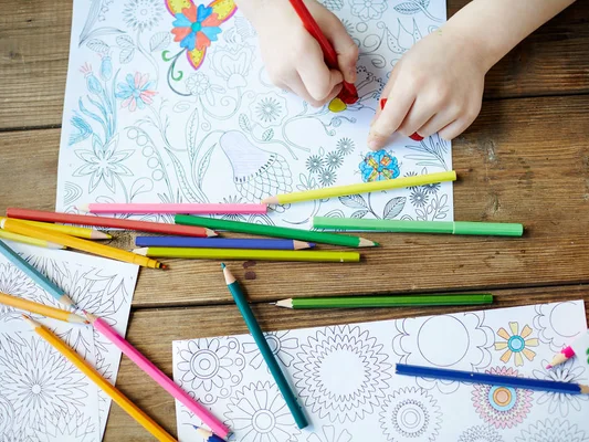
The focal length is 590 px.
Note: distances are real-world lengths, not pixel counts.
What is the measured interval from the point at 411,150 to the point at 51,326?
0.38 meters

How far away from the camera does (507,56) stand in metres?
0.58

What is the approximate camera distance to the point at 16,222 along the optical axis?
1.84ft

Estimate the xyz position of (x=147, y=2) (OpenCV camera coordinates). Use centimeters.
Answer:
(-15, -23, 61)

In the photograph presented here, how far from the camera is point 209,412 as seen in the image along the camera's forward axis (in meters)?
0.53

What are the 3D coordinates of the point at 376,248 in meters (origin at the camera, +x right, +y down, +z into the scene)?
(0.08, 0.03, 0.55)

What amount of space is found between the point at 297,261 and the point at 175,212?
0.13m

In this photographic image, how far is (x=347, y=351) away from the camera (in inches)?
21.0

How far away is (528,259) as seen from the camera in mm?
539

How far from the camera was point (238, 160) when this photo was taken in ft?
1.87

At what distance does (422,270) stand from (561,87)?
23 cm

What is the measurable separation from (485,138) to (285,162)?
0.63 ft

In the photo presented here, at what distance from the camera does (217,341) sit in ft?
1.78

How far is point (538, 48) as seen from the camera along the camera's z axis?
1.90 ft

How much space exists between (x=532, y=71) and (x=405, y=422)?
1.17ft

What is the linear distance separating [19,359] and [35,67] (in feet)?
0.96

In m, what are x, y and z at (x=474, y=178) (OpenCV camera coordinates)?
(0.17, -0.04, 0.56)

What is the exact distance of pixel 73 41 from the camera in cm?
61
